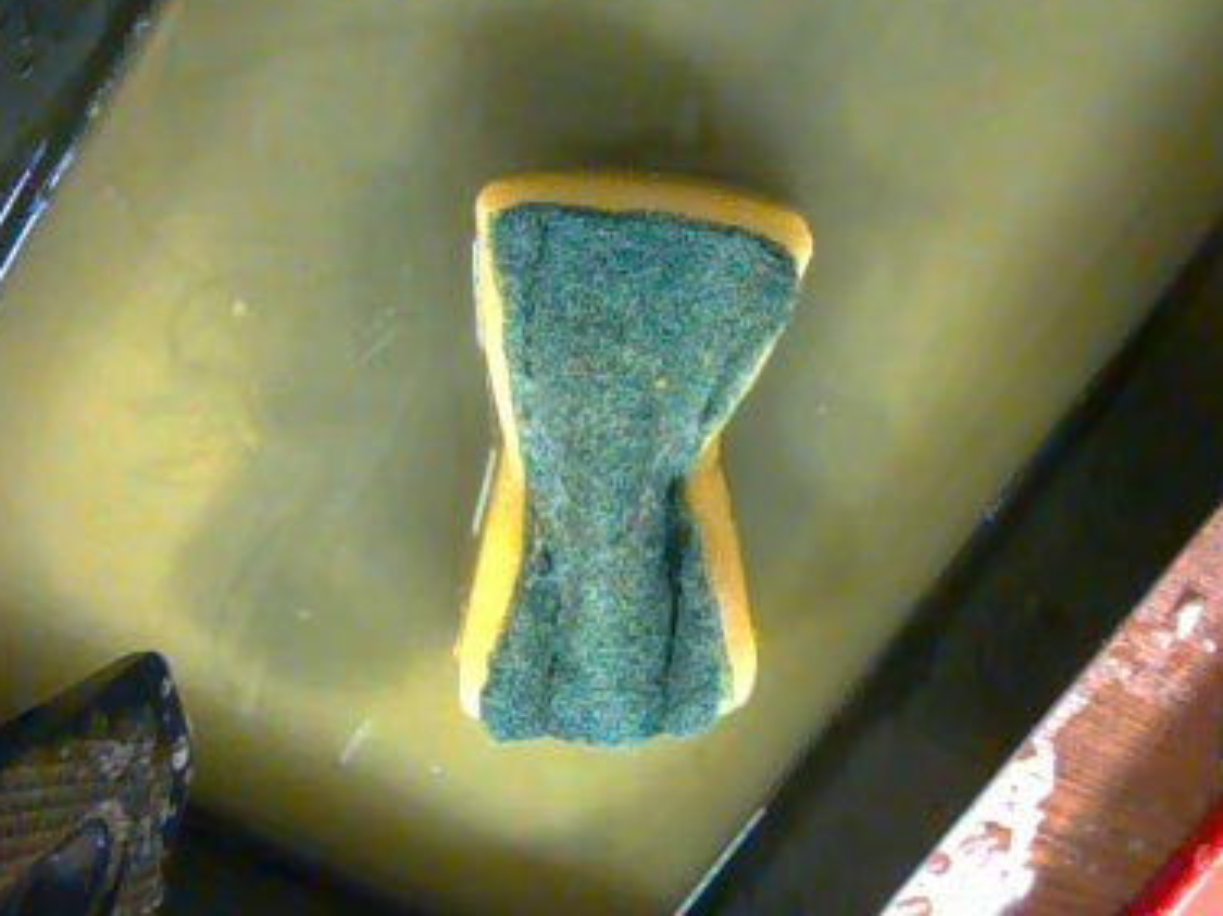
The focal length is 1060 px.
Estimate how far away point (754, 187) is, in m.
0.186
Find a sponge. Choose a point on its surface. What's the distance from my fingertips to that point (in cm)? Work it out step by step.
Where the fingertips would meet: pixel (703, 706), depth: about 9.5 cm
Sponge: pixel (634, 265), depth: about 16.1 cm
Ahead = object depth - fingertip depth = 16.1 - 9.5 = 6.6 cm
Right of the fingertips: about -1.1 cm
Down from the fingertips: about -4.4 cm
Distance = sqrt(ahead^2 + right^2 + down^2) = sqrt(6.6^2 + (-1.1)^2 + (-4.4)^2) = 8.0 cm
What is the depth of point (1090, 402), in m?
0.201
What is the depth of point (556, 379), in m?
0.165
